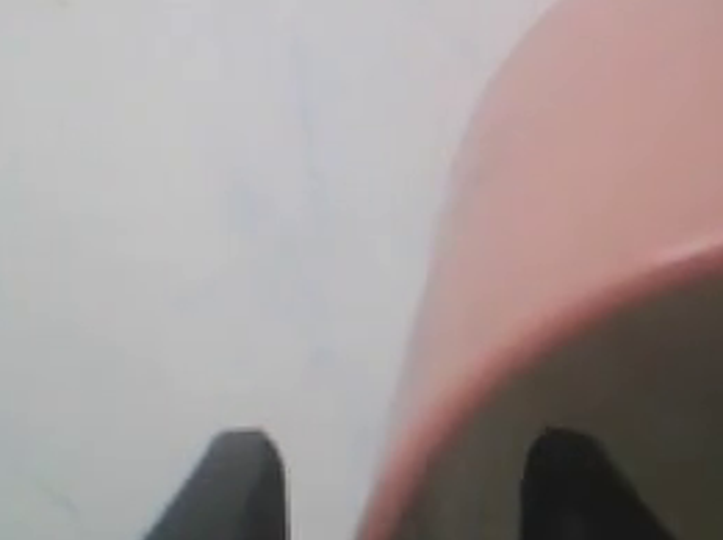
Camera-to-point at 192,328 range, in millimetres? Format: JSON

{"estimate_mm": 192}

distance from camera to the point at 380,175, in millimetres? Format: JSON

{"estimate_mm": 177}

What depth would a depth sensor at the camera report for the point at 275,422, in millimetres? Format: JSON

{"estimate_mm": 195}

